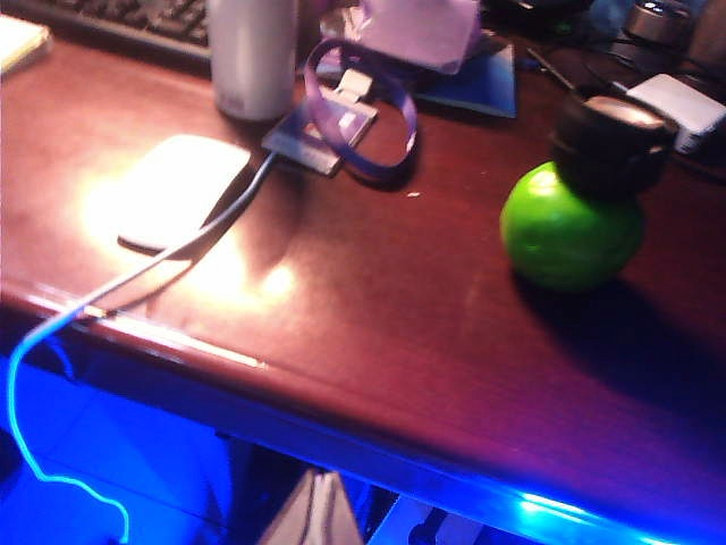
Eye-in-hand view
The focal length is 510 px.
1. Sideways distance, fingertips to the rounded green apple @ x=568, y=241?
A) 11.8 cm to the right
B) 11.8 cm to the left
A
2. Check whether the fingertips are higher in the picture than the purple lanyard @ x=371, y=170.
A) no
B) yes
A
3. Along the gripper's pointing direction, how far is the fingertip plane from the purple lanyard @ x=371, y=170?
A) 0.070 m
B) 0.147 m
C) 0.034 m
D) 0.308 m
D
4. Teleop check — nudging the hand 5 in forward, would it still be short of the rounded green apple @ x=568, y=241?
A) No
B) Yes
B
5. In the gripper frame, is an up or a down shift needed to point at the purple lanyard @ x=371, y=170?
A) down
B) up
A
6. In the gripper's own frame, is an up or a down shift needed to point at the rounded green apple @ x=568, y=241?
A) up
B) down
B
